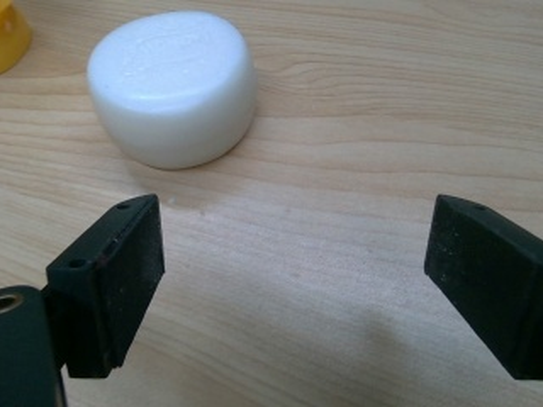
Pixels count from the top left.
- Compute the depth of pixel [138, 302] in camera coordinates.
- 8.0 cm
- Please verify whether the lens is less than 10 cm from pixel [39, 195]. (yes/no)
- no
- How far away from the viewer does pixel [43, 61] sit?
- 19.8 cm
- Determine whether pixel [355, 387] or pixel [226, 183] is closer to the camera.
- pixel [355, 387]
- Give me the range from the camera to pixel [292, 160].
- 15.7 cm
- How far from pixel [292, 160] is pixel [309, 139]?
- 1.3 cm
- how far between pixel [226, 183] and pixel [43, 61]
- 13.5 cm
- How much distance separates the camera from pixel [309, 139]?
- 16.3 cm
